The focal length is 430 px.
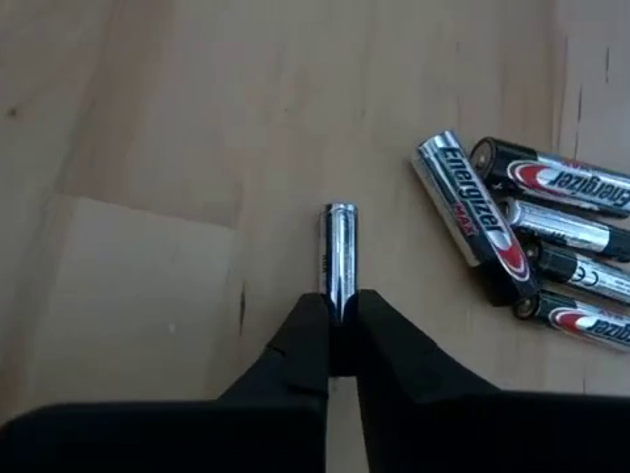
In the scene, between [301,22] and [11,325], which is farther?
[301,22]

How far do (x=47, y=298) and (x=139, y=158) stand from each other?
3.8cm

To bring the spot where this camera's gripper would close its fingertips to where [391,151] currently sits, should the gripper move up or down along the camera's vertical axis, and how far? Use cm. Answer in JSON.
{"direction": "up", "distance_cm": 4.2}

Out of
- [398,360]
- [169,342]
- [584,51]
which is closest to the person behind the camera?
[398,360]

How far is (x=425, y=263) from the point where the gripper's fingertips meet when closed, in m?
0.03

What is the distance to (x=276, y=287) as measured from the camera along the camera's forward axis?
10.4 cm

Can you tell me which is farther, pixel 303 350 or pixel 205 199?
pixel 205 199

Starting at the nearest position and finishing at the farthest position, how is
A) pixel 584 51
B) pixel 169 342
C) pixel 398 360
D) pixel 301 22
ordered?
pixel 398 360
pixel 169 342
pixel 301 22
pixel 584 51

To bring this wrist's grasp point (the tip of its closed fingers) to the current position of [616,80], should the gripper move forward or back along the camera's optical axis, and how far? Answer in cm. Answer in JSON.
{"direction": "forward", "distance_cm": 3.0}

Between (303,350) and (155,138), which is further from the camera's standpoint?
(155,138)

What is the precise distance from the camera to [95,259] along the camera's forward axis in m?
0.10

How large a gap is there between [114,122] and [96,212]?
0.02 meters

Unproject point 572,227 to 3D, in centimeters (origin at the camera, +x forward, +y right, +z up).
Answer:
(11.8, 6.9, 0.2)

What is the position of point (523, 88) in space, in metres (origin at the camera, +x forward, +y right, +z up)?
(0.131, 0.062, 0.044)

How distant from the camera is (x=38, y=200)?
0.311ft

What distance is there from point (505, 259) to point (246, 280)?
66 mm

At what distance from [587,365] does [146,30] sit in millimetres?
147

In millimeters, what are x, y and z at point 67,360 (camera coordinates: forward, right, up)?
(90, -54, -27)

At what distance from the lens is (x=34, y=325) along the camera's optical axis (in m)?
0.09

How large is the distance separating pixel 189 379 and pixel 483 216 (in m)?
0.08

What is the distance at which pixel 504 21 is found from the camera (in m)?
0.13

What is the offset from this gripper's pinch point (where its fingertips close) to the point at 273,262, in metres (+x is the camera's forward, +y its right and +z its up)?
(-0.005, -0.014, 0.013)

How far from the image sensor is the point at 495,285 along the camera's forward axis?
113 millimetres

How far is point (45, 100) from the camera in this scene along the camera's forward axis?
3.90 inches

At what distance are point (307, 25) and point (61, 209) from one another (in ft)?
0.26

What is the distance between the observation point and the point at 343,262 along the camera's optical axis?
0.10m

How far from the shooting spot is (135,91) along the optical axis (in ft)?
0.34
